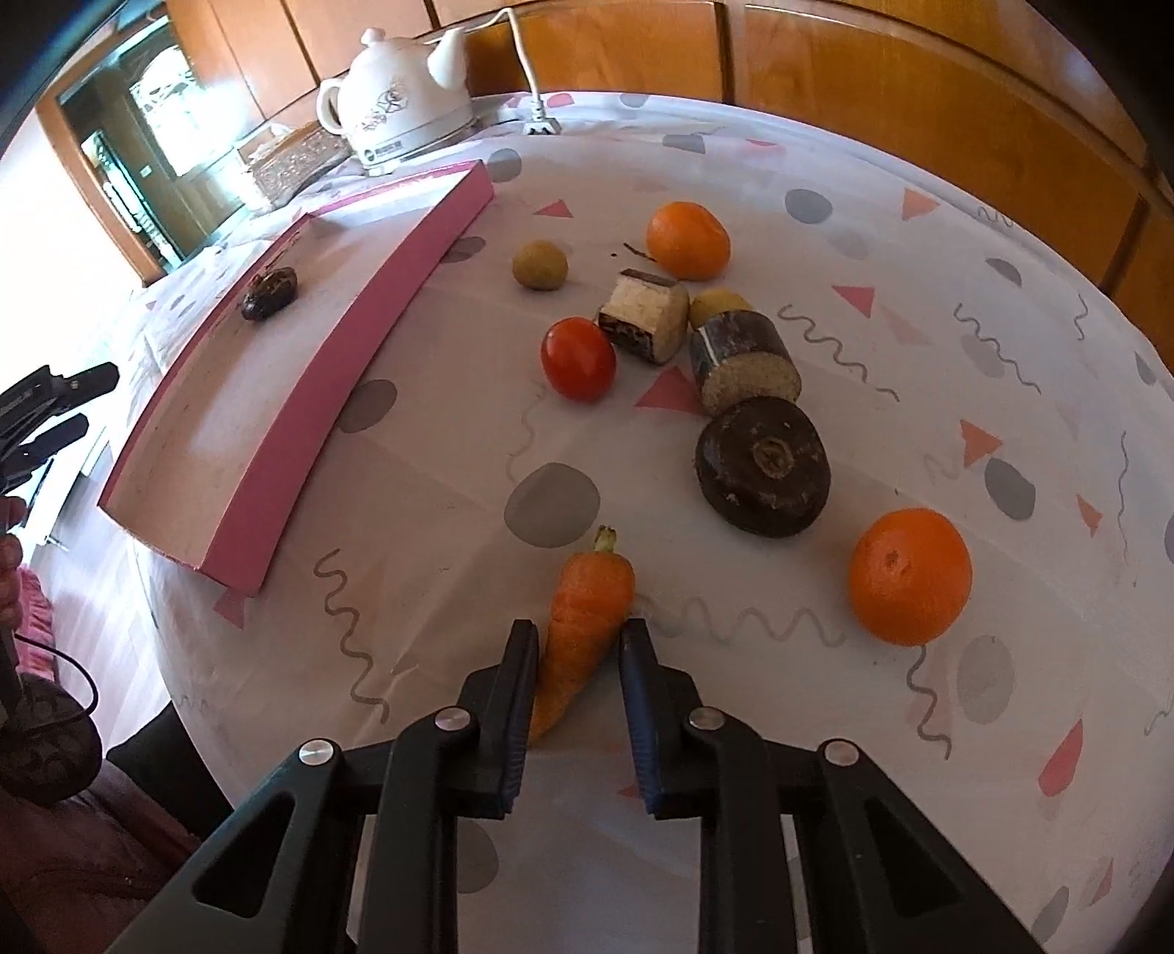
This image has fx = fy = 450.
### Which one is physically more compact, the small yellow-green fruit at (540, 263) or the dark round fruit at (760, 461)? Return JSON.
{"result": "small yellow-green fruit"}

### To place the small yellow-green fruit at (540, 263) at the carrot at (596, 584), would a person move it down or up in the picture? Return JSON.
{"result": "down"}

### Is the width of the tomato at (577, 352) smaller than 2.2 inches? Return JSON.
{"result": true}

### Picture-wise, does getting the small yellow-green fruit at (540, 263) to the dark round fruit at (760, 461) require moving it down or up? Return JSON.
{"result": "down"}

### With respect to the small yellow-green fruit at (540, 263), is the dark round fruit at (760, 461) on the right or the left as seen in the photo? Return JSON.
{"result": "right"}

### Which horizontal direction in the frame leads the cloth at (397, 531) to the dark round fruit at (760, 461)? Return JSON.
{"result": "right"}

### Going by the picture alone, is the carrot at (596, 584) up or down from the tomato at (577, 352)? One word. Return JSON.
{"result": "down"}

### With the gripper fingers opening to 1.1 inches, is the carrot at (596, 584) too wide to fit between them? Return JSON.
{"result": false}

